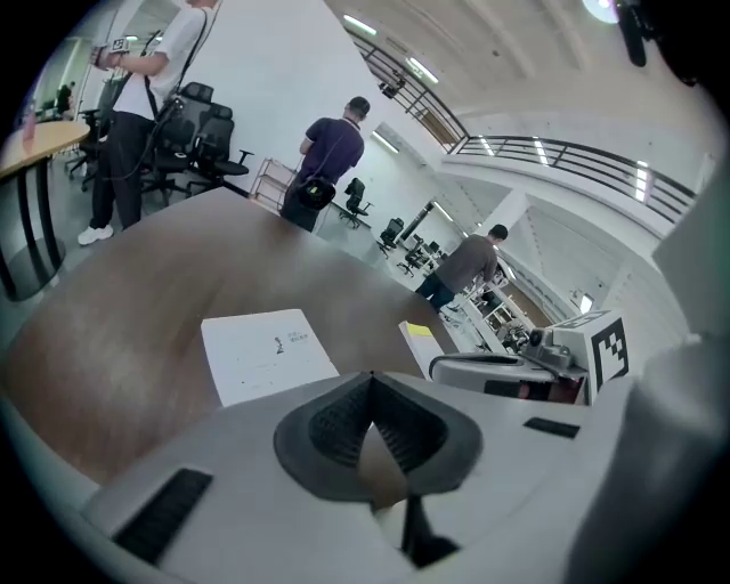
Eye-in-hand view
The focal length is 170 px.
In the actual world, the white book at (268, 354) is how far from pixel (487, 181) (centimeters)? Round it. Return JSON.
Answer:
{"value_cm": 357}
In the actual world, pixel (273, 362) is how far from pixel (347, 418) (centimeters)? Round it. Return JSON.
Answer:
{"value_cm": 20}
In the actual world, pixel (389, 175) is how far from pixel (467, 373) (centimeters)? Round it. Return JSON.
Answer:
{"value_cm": 539}
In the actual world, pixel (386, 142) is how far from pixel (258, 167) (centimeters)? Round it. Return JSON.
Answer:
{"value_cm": 357}
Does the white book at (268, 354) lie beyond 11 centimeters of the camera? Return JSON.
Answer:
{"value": true}
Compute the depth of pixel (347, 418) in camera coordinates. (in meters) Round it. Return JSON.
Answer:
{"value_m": 0.08}
